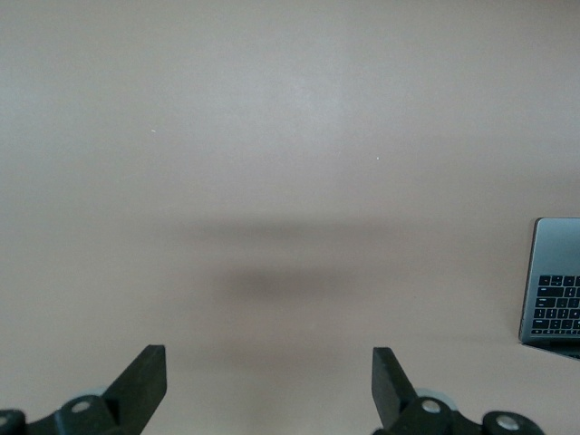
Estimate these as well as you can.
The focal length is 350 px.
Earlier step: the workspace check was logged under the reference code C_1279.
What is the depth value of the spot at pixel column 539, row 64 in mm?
494 millimeters.

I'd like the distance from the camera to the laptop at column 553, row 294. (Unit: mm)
552 millimeters.

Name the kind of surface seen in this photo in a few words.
A plain, pale beige surface

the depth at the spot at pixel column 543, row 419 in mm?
600 millimeters.

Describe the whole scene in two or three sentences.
A mostly empty, pale beige surface fills the view, with soft shadows near the middle. Part of a grey laptop-like device with black keys shows at the right edge. Two dark gripper fingers reach in from the bottom of the photo.

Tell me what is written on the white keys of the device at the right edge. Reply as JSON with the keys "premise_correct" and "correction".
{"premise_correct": false, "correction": "The keys on the device are black, not white."}

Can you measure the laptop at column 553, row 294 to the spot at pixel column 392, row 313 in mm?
255 millimeters.

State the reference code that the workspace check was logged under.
The workspace check was logged under the reference code C_1279.

